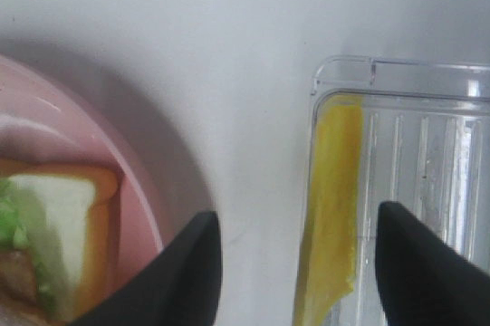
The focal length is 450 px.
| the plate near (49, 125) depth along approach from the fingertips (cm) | 9.2 |
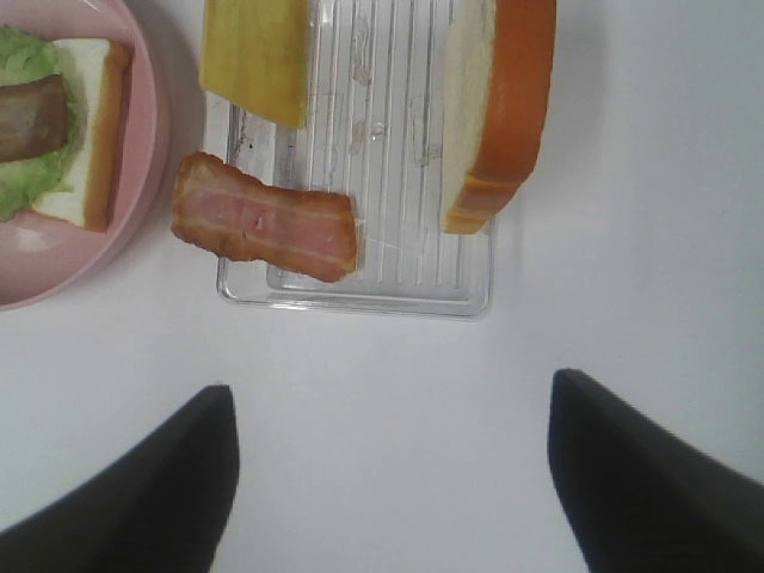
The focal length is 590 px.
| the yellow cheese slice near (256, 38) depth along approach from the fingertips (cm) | 22.6 |
